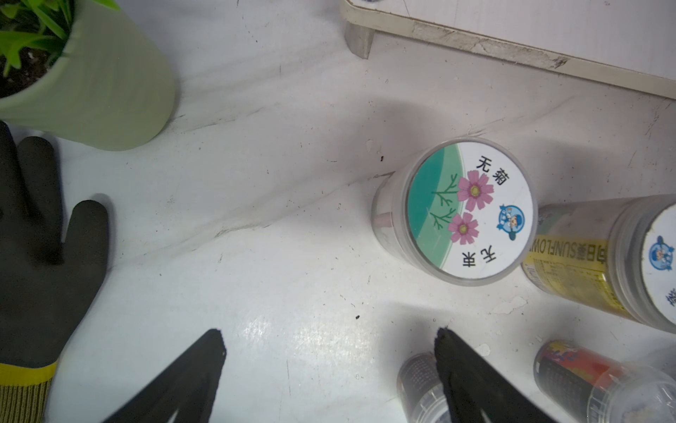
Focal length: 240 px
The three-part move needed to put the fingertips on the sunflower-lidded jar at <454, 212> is 7.1 cm right, 2.4 cm up and 6.0 cm forward.
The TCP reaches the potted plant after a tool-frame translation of 14.6 cm left, 8.5 cm up and 9.4 cm forward.
